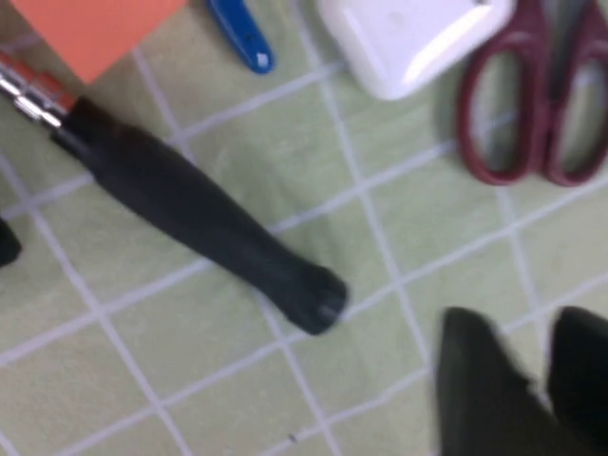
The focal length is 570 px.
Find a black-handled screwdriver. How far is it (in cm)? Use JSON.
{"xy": [134, 165], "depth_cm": 15.7}
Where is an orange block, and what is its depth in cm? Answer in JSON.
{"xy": [91, 33], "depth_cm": 13.4}
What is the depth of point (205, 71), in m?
0.171
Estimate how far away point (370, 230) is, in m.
0.199
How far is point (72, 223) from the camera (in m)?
0.174
